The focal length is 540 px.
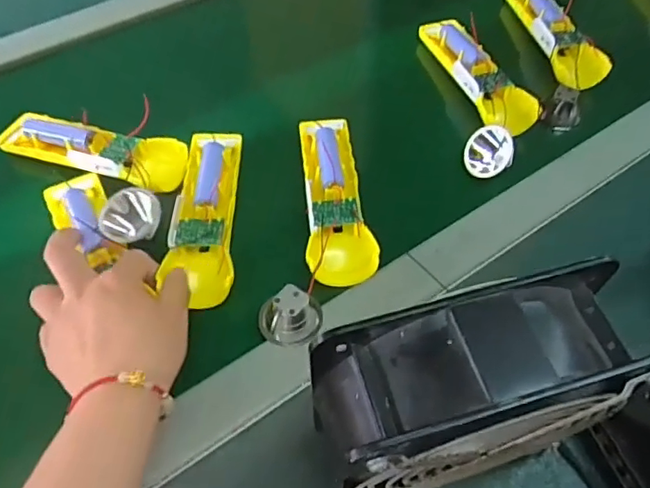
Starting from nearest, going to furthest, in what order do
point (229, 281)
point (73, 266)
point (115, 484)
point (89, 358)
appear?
point (115, 484) < point (89, 358) < point (73, 266) < point (229, 281)

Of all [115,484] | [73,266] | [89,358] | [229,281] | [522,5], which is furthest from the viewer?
[522,5]

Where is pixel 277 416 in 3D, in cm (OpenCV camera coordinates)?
(-2.9, 10.7, 34.3)

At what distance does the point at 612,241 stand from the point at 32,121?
1.511 feet

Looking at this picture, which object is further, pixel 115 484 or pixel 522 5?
pixel 522 5

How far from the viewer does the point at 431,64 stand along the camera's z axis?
1.704ft

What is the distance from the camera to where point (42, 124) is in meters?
0.450

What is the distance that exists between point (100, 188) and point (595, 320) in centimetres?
36.3

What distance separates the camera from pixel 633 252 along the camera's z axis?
0.385 m

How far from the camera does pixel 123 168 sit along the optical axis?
0.424m

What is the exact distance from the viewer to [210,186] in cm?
41.3

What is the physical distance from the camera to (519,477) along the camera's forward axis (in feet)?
1.076

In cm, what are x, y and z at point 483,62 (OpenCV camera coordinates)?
(13.9, -15.8, 46.7)

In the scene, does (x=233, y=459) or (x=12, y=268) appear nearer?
(x=233, y=459)

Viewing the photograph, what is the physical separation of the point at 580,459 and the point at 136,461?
25.6 centimetres

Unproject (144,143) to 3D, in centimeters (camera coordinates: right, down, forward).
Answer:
(-14.5, -8.1, 44.2)

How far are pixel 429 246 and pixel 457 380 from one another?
21.0 cm

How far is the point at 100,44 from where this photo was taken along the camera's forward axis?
0.538 m

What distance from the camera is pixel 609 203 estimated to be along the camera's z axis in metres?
0.396

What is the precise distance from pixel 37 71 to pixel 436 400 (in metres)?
0.491

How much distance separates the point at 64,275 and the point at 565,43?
1.454 ft

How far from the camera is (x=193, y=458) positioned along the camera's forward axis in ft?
1.089

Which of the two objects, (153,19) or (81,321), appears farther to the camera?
(153,19)
